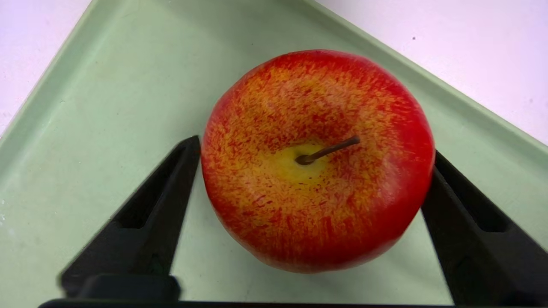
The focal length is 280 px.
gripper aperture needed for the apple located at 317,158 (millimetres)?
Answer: 69
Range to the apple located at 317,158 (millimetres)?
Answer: 79
